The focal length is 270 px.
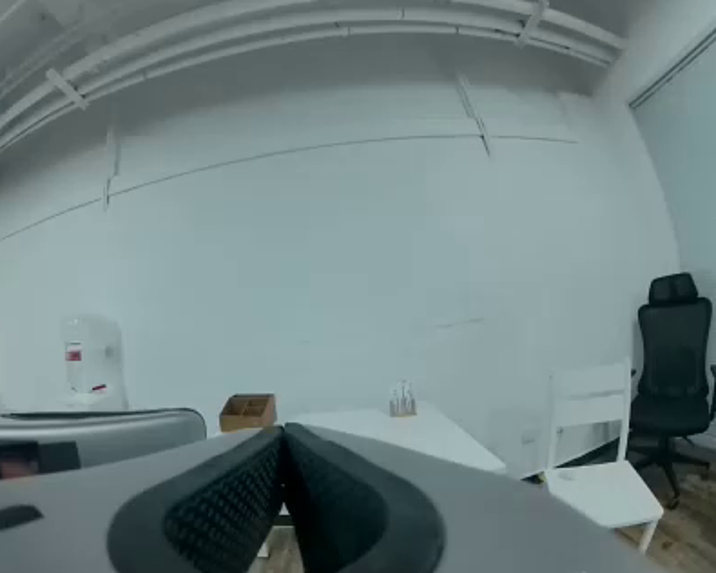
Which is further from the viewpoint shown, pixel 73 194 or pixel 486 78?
pixel 486 78

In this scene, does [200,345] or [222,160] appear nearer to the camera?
[200,345]

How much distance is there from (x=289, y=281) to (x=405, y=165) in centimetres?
93.0

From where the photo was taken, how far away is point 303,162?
1466 millimetres

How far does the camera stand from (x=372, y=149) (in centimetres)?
152.3

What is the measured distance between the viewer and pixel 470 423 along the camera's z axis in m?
1.42

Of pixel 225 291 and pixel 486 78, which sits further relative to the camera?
pixel 486 78

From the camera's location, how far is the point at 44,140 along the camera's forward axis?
49.10 inches

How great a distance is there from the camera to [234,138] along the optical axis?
4.742 ft

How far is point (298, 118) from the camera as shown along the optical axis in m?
1.51

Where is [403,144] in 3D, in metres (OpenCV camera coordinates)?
(0.293, -0.828, 1.550)

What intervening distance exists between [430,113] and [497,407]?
177.0 centimetres

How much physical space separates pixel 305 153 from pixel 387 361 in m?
1.24

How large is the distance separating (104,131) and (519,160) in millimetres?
2963

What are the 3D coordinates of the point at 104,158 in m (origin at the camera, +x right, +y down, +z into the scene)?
(-1.769, -0.969, 1.322)

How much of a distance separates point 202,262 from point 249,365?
63.2cm

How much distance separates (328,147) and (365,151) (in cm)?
20.9

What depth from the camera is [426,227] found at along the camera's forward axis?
1505 millimetres

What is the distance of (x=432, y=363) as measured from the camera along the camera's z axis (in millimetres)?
1430

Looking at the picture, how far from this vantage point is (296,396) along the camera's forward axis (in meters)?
1.33

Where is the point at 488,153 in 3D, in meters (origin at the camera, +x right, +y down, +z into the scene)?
(0.836, -0.806, 1.612)
